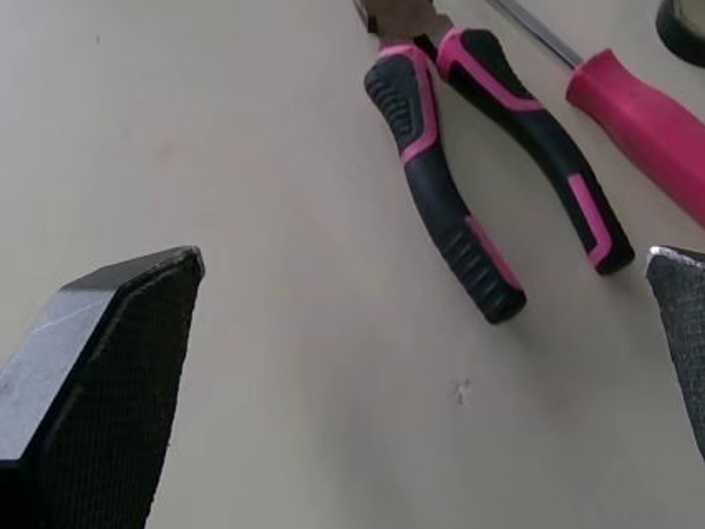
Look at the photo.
Question: Checking: how far is the tape roll near (699, 40) from my camera right now?
Answer: 227mm

Question: Quick check: how far is the spot at (612, 63) from the spot at (347, 67)?
Answer: 93mm

Question: Given 400mm, is the pliers near (407, 37) nearer the camera than that? Answer yes or no.
Answer: Yes

Question: what is distance of the pink screwdriver near (682, 153) to the camera
Answer: 201mm

